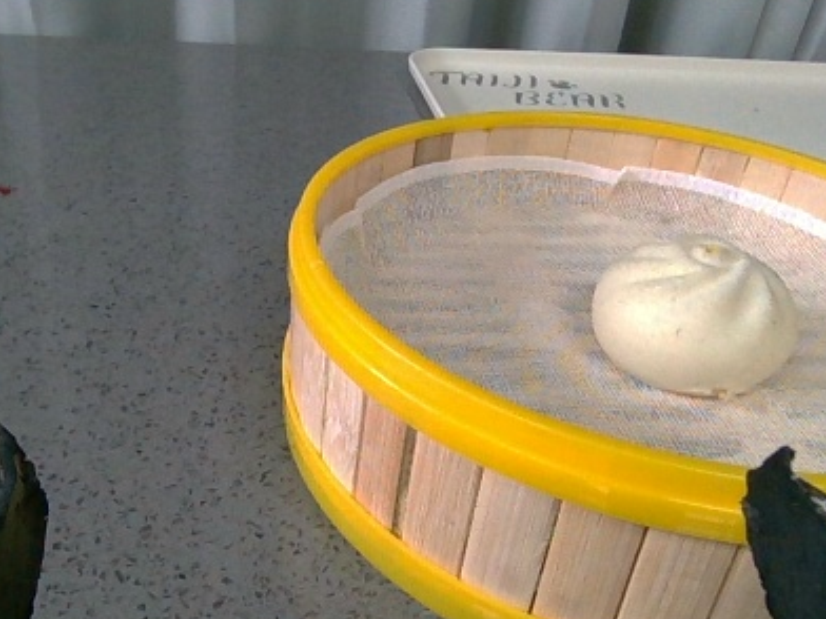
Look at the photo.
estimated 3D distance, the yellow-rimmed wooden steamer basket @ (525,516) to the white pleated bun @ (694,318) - 3.7 in
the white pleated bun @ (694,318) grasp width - 2.3 in
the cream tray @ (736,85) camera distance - 25.6 in
